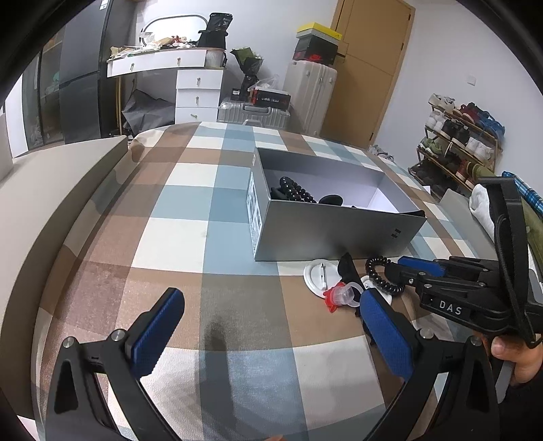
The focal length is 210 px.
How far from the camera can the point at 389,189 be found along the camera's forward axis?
248 mm

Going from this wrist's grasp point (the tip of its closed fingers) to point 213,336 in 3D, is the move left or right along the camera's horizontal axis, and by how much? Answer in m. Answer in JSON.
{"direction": "left", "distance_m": 0.040}

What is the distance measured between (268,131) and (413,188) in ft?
1.318

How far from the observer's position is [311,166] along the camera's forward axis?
0.764ft

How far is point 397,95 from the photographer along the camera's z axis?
1642 millimetres

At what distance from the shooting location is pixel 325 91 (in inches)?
51.03

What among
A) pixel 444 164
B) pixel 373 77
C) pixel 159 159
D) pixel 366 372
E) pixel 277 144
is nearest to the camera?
pixel 366 372

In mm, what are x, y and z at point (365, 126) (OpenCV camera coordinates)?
(1084, -1220, 2016)

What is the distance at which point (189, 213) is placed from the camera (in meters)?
0.210

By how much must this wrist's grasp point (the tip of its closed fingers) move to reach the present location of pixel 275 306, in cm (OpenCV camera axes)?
(0.3, 2.3, 2.4)

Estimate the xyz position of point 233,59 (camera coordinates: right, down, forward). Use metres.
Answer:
(-0.335, -1.516, 1.354)

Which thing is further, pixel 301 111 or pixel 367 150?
pixel 367 150

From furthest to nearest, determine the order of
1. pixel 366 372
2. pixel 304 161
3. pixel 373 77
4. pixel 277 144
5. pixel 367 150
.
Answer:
1. pixel 367 150
2. pixel 373 77
3. pixel 277 144
4. pixel 304 161
5. pixel 366 372

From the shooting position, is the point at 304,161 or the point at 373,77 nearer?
the point at 304,161

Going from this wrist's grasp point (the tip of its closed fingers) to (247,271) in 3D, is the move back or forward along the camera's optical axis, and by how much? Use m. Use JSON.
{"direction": "forward", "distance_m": 0.043}

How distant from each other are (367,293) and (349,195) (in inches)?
7.84

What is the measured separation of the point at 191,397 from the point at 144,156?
0.336 metres

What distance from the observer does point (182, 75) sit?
1087 millimetres

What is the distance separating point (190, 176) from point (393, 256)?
28.4cm

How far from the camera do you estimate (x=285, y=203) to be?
14.3 centimetres

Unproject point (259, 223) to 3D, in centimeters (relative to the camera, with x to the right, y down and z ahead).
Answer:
(-0.9, -0.7, 16.6)

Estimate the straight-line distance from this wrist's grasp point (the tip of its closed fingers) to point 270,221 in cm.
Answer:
4.8

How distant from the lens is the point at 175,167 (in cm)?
27.2

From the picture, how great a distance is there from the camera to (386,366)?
0.126m

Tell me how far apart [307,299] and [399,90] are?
2.568 m

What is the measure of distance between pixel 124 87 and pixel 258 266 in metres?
2.210

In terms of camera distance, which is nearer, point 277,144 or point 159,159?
point 159,159
